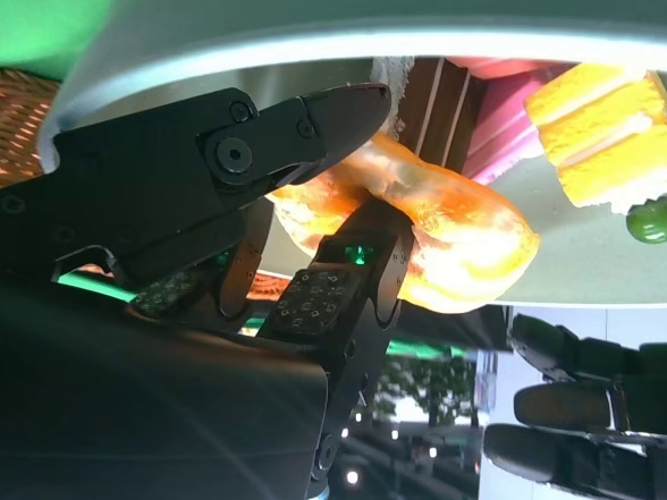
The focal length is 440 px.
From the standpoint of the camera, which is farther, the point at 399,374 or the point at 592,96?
the point at 399,374

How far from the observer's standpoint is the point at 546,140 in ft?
0.392

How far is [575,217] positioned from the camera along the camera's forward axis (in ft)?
0.616

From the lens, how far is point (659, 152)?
0.107 meters

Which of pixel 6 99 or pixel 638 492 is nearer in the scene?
pixel 638 492

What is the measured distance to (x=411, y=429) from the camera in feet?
16.823

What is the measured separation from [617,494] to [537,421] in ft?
0.155

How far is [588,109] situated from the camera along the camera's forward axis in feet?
0.370

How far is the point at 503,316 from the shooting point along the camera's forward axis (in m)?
1.169

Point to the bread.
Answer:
[464, 237]

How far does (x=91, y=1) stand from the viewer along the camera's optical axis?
16.9 centimetres

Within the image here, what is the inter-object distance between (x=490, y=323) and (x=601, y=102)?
1.121 metres

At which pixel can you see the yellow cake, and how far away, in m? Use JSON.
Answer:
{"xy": [611, 141], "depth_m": 0.112}

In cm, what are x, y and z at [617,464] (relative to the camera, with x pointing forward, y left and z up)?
(19.7, -12.9, -9.7)

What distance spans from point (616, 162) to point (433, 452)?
574.8 cm

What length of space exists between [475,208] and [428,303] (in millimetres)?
45

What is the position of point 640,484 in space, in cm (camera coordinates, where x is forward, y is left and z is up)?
(19.5, -13.8, -10.5)

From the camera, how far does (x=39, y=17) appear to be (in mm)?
181

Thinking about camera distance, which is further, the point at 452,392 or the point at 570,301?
the point at 452,392
